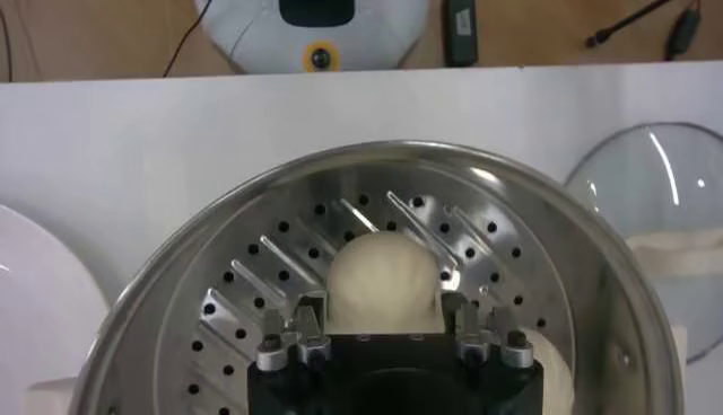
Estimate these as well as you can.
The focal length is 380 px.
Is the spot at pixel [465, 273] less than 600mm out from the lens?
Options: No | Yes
Yes

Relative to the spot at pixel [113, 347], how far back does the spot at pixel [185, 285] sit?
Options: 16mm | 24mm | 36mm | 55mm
55mm

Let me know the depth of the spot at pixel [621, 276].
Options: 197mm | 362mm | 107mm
197mm

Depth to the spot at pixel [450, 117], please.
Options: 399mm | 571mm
399mm

